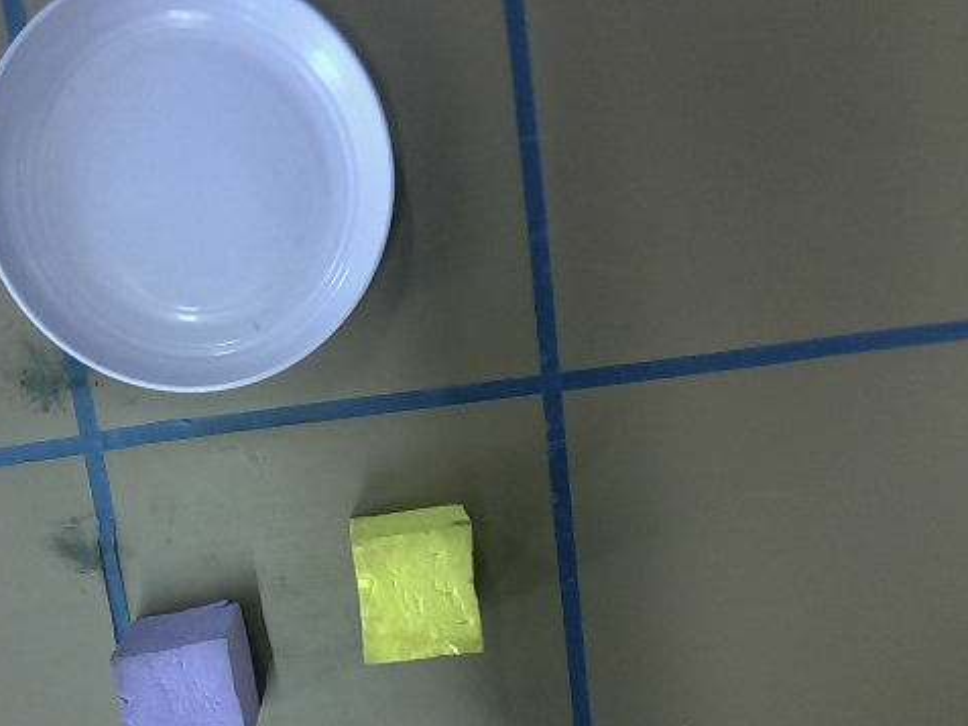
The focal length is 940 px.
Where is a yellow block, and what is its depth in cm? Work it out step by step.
Location: (411, 556)
Edges: (359, 590), (472, 578)
Apparent size = sqrt((472 - 359)**2 + (590 - 578)**2) = 114 px
Actual size ~ 5.3 cm
Depth = focal length * actual size / apparent size = 940 * 5.3 / 114 = 43.7 cm
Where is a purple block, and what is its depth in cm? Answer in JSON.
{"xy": [182, 666], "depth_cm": 44.8}
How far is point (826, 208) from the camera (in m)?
0.471
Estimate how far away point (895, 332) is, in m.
0.481
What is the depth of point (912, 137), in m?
0.465
